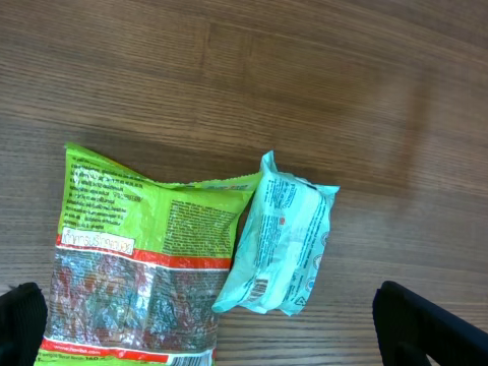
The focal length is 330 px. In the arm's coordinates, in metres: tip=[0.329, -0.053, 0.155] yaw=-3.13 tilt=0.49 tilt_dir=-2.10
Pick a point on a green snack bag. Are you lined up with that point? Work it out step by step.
Green snack bag: at (145, 233)
Spot straight below the gripper: (156, 225)
Error right in the image ≈ -0.007 m
Error up in the image ≈ -0.006 m
Image right, in the arm's axes = (cos(yaw), sin(yaw)) = (cos(-3.13), sin(-3.13)) = (-1.000, -0.012)
Image up, in the arm's axes = (-sin(yaw), cos(yaw)) = (0.012, -1.000)
Move = error right · image right + error up · image up = -0.007 · (-1.000, -0.012) + (-0.006) · (0.012, -1.000) = (0.007, 0.006) m
Target = tip + move = (0.329, -0.053) + (0.007, 0.006) = (0.336, -0.047) m
Length of the move = √(0.007² + 0.006²) = 0.009 m
Lined up (within 0.02 m)? 0.009 < 0.02, so yes
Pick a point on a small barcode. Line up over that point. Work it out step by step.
Small barcode: at (261, 283)
Spot straight below the gripper: (156, 225)
Error right in the image ≈ 0.076 m
Error up in the image ≈ -0.045 m
Image right, in the arm's axes = (cos(yaw), sin(yaw)) = (cos(-3.13), sin(-3.13)) = (-1.000, -0.012)
Image up, in the arm's axes = (-sin(yaw), cos(yaw)) = (0.012, -1.000)
Move = error right · image right + error up · image up = 0.076 · (-1.000, -0.012) + (-0.045) · (0.012, -1.000) = (-0.077, 0.044) m
Target = tip + move = (0.329, -0.053) + (-0.077, 0.044) = (0.252, -0.009) m
Length of the move = √((-0.077)² + 0.044²) = 0.089 m
Lined up already (within 0.02 m)? 0.089 ≥ 0.02, so no
